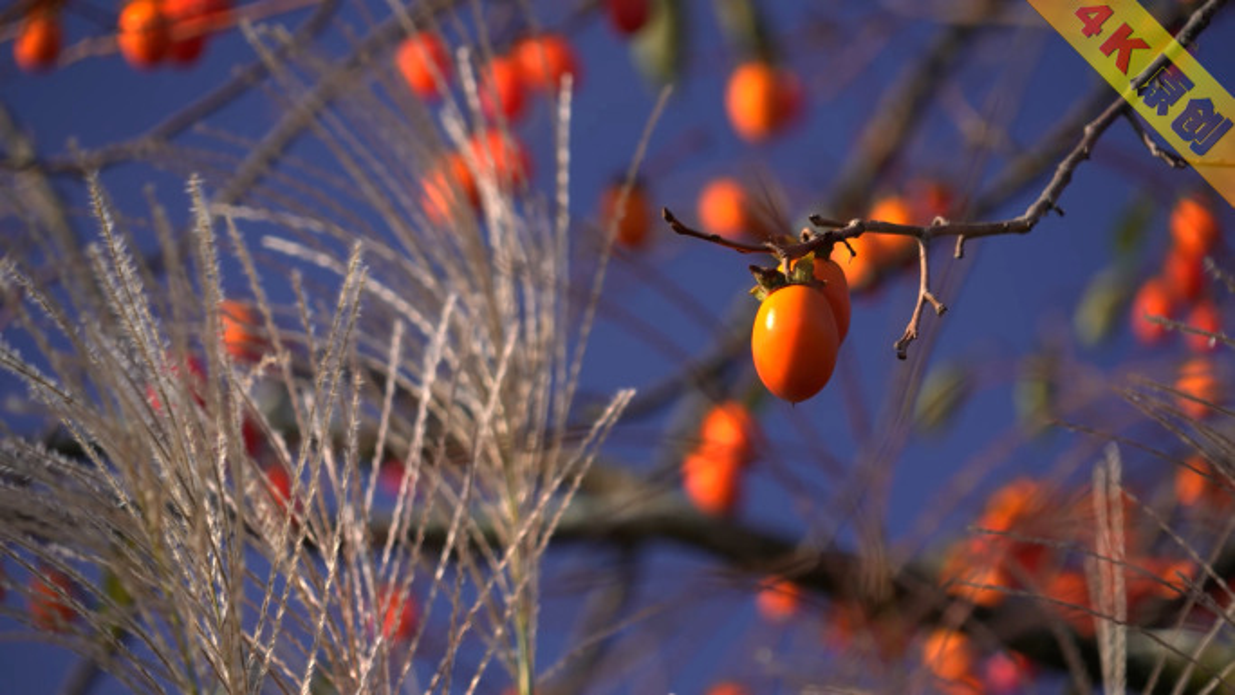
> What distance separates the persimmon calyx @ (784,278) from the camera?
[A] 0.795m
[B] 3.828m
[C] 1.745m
[A] 0.795m
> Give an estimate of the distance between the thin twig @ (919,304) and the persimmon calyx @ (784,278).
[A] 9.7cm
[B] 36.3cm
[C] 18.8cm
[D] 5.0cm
[A] 9.7cm
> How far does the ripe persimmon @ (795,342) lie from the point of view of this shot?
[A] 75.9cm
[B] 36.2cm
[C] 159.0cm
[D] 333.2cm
[A] 75.9cm
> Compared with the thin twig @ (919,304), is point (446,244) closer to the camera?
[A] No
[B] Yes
[A] No
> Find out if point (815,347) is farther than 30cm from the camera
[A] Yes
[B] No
[A] Yes
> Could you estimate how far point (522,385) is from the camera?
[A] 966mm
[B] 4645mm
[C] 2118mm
[A] 966mm
